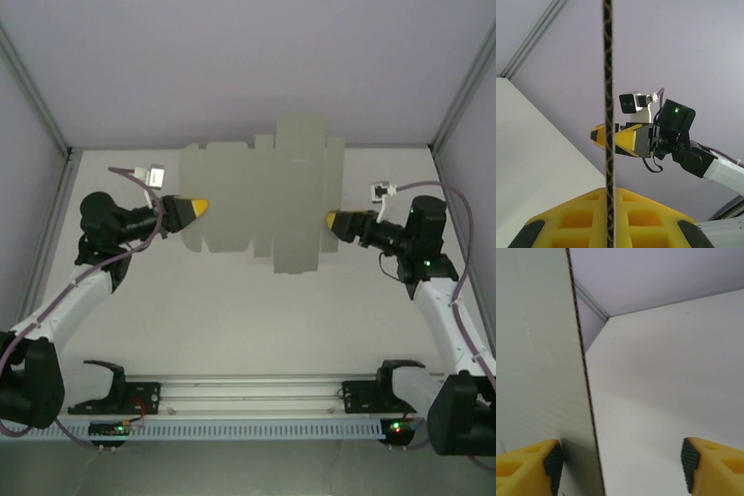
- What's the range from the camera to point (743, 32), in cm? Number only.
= 68.2
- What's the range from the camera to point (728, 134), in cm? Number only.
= 75.5
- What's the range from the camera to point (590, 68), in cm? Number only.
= 76.7
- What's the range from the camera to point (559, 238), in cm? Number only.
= 5.7
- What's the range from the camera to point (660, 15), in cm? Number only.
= 70.2
